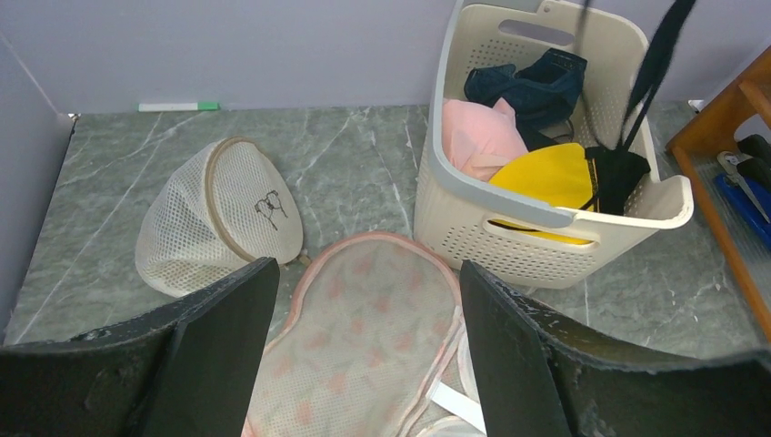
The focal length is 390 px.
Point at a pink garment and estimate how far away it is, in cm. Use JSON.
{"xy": [483, 143], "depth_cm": 47.5}
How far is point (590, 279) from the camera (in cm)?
54.4
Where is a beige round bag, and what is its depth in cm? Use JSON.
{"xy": [220, 222], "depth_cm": 39.5}
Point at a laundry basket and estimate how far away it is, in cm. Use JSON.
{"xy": [461, 204], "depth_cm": 39.5}
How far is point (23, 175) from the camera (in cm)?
51.1
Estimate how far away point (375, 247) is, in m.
0.529
